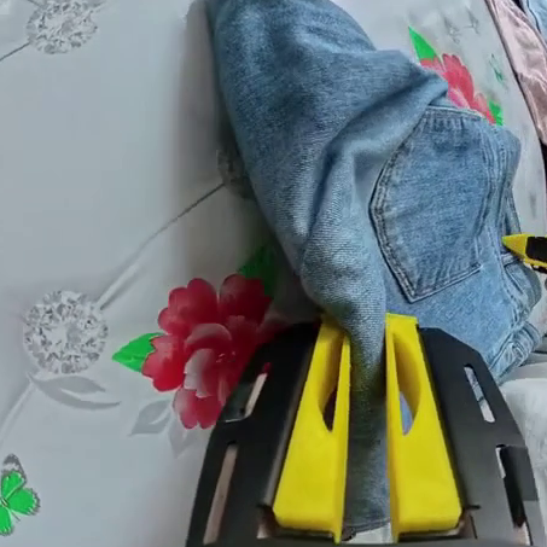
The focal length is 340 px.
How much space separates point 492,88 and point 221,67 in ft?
1.674

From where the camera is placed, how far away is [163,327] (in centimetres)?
18.3

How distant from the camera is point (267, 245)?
22.0 cm

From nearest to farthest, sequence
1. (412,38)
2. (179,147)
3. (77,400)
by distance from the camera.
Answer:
(77,400) < (179,147) < (412,38)

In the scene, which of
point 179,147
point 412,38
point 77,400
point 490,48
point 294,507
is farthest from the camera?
point 490,48

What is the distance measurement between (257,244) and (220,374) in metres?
0.082

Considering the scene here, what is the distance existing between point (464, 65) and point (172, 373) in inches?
20.44

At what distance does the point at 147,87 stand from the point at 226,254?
10.7 cm

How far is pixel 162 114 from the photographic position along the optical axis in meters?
0.182

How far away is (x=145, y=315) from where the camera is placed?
0.178 metres

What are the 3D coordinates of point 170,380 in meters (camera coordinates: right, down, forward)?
(-0.059, 0.056, 0.182)

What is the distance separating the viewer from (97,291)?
0.541ft

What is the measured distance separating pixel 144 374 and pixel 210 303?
0.054m

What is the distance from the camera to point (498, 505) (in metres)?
0.047

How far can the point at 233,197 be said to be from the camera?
0.208 meters

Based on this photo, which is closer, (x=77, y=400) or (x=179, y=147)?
(x=77, y=400)

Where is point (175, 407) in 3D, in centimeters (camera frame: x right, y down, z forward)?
(-5.8, 7.2, 18.1)

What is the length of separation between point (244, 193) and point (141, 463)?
16.5cm

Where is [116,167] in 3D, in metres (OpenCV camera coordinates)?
(-0.084, -0.055, 0.170)

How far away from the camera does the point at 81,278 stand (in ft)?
0.527

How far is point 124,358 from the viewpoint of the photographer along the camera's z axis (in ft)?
0.556

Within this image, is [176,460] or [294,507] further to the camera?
[176,460]

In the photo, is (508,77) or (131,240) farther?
(508,77)
